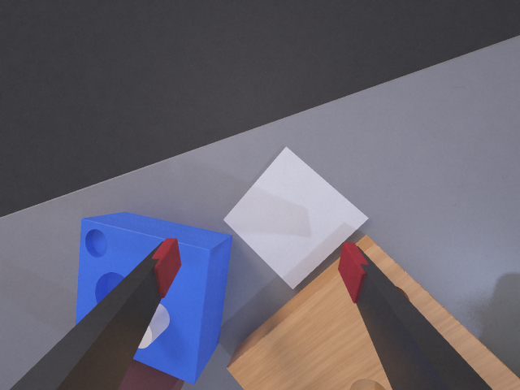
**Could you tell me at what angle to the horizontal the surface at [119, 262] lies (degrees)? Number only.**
0

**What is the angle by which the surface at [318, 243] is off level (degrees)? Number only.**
0

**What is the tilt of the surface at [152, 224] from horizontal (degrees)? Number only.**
90

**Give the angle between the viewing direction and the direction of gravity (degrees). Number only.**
15

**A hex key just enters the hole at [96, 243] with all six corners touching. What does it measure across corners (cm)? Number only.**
2

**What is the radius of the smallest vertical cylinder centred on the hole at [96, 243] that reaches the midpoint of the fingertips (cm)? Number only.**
13

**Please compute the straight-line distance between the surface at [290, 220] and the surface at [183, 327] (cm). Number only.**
11

